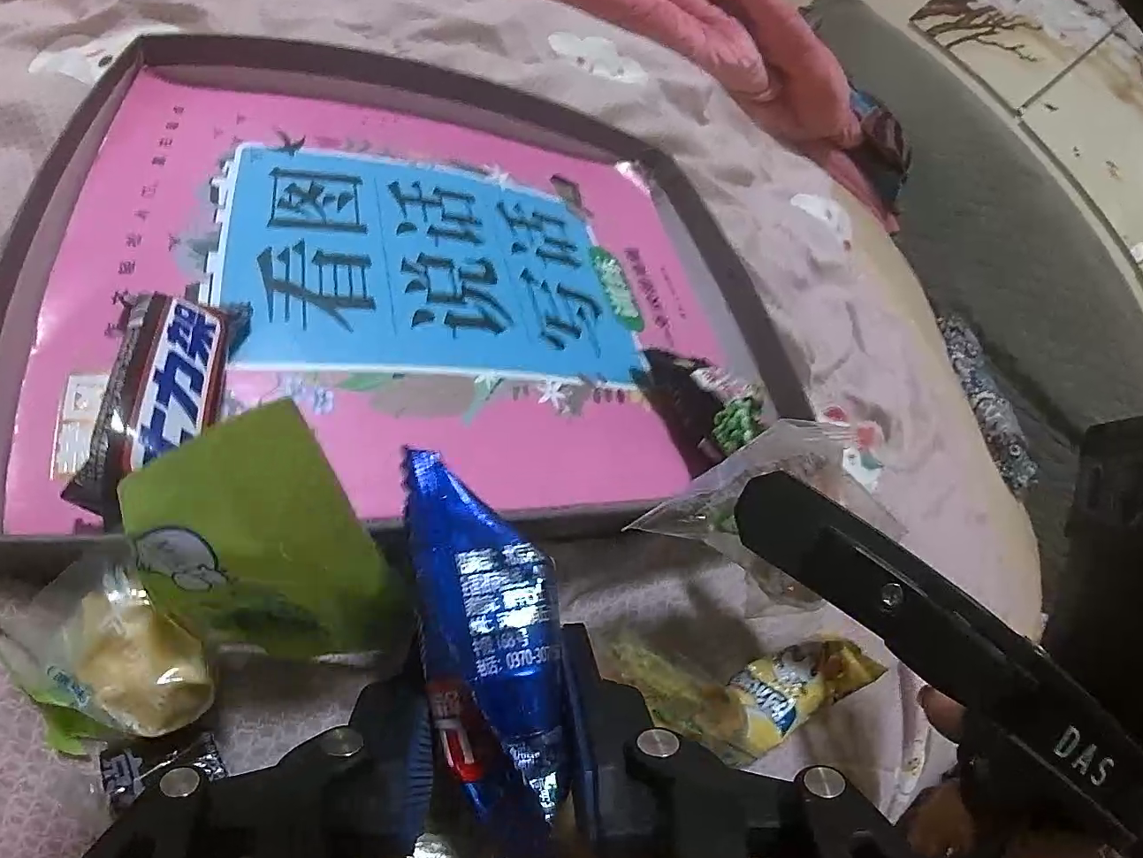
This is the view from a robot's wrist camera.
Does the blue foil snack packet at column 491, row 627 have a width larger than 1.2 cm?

Yes.

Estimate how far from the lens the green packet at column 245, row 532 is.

Roughly 7.1 cm.

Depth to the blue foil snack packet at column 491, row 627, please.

Roughly 8.8 cm.

